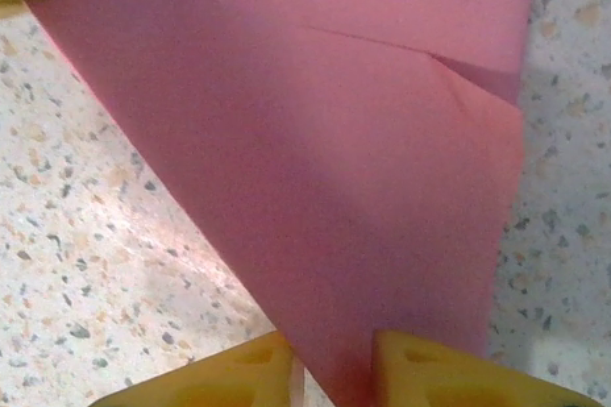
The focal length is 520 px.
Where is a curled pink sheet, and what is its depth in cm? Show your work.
Pixel: (294, 19)
Endpoints: (110, 110), (520, 152)
Size in the image = √((520 − 110)² + (152 − 110)²) = 412 px
True size ≈ 7.6 cm
Depth = focal length × true size ÷ size in the image = 520 × 7.6 ÷ 412 = 9.6 cm
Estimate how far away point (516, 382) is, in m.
0.07
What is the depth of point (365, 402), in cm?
9.7
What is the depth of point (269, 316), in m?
0.10
